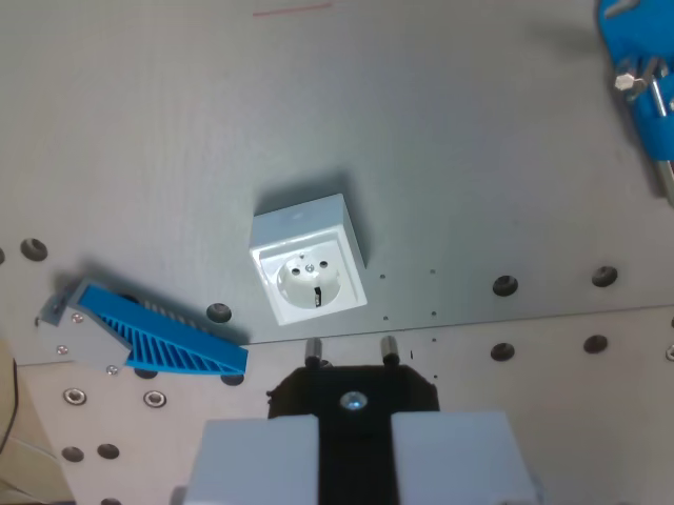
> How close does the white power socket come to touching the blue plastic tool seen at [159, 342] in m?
0.060 m
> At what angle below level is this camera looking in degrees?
60°
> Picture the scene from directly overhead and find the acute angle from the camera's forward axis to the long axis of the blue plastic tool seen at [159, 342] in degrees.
60°
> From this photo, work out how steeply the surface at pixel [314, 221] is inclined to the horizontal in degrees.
87°
